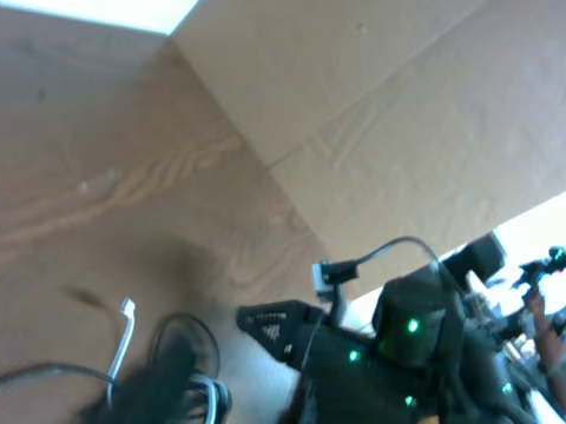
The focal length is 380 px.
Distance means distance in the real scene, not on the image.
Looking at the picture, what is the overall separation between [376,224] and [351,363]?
598mm

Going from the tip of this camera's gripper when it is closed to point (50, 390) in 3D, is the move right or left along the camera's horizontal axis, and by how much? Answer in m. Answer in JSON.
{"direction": "left", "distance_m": 0.198}

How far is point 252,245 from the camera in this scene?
0.726m

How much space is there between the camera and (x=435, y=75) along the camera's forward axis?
807 mm

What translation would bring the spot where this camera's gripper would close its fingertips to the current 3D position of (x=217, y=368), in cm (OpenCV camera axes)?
(-7.7, 17.0, 39.8)

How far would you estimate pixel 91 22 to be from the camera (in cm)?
68.7

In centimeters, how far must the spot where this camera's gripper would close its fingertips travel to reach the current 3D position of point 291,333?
31.2

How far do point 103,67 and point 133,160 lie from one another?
0.666 feet

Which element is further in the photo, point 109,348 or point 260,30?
point 260,30

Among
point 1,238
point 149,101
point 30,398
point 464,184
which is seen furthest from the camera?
point 464,184

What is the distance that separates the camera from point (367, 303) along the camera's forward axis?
1.007m

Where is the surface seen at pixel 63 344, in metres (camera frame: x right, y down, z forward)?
(-0.212, 0.128, 0.350)

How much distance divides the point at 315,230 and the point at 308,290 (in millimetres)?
212

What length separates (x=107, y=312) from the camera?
0.406 m

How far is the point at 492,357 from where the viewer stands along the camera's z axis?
1.279 ft

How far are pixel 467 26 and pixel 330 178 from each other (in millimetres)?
403

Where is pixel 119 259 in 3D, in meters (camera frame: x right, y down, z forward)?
(-0.202, 0.059, 0.457)

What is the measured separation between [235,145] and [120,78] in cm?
30.4

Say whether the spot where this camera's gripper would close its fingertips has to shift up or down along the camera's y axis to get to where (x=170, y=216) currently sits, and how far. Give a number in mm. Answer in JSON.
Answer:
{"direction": "up", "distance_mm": 27}

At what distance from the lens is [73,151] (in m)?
0.487

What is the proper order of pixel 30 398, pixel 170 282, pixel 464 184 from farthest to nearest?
pixel 464 184
pixel 170 282
pixel 30 398

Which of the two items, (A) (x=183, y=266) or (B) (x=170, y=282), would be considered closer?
(B) (x=170, y=282)

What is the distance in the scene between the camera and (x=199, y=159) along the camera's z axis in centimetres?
73.7

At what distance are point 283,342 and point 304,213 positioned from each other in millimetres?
596

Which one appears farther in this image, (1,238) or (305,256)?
(305,256)

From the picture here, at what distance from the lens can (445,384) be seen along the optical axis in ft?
1.179

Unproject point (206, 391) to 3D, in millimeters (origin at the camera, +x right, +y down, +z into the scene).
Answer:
(-90, 213, 445)
